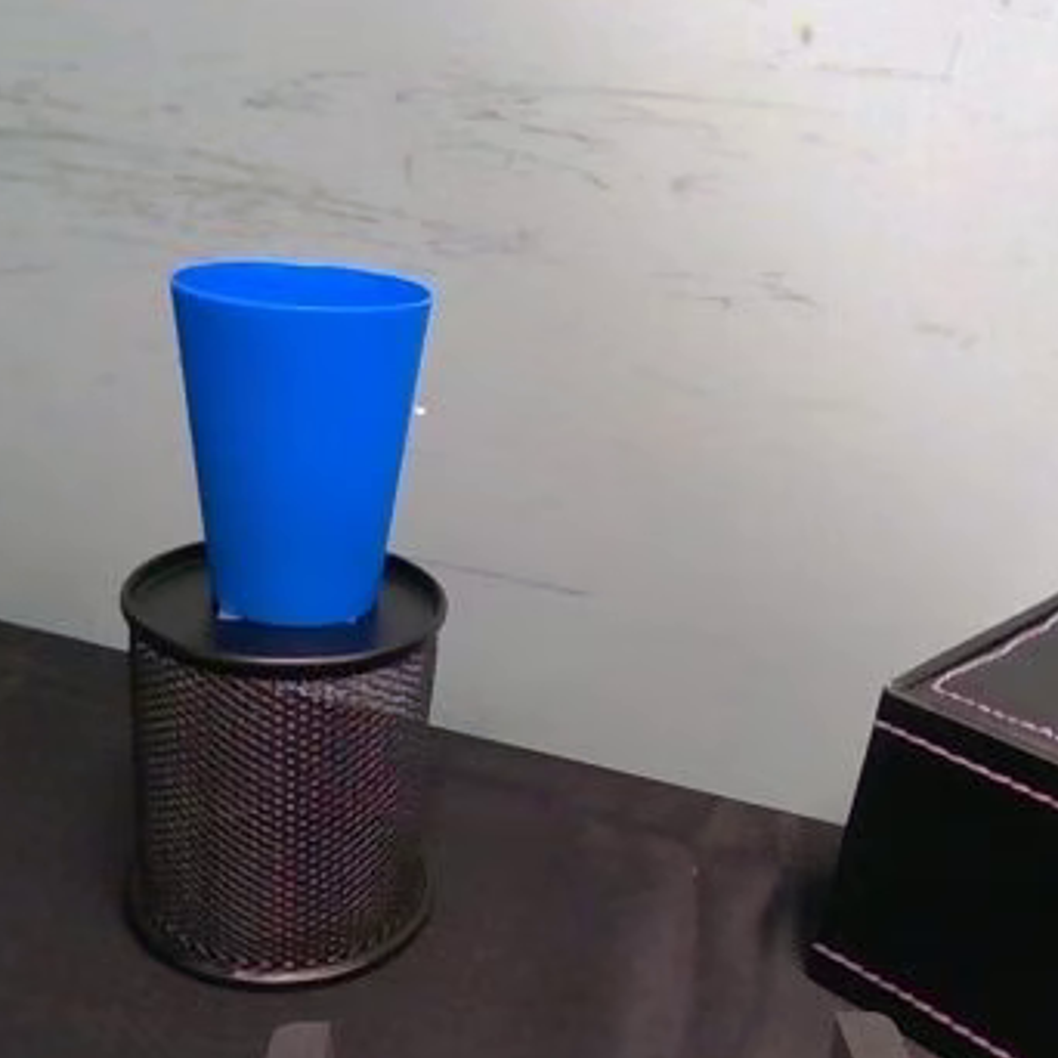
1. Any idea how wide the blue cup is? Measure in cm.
4.8 centimeters.
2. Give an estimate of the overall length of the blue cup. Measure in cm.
9.3 centimeters.
